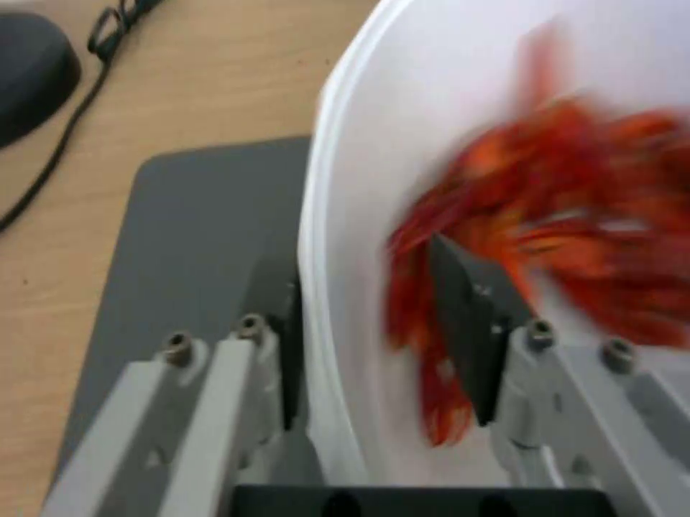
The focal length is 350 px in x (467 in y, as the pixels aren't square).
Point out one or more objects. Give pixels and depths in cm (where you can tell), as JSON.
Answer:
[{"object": "wooden worktop", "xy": [180, 79], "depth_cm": 31.2}, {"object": "red shells", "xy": [560, 215]}, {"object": "grey mat", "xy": [193, 230], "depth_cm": 22.2}, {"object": "white bowl", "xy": [330, 215]}]

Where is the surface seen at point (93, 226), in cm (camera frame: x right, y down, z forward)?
(-16.5, -1.6, 22.9)

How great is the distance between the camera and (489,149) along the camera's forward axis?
180 millimetres

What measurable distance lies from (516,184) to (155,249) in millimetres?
209

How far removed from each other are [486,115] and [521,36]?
3.2 centimetres

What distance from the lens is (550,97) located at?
0.598 feet

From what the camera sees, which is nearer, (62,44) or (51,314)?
(51,314)

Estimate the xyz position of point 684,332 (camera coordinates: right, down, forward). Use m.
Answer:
(0.156, 0.025, 0.158)

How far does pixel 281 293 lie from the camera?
0.324ft

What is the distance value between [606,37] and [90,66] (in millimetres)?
403

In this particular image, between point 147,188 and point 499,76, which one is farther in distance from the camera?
point 147,188

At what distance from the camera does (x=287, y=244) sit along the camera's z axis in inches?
8.38

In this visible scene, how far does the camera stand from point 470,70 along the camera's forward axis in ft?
0.579

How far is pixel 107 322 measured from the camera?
0.627ft

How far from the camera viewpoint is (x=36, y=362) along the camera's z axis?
183 mm

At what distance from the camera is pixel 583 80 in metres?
0.177

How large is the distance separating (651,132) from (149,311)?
10.61 inches
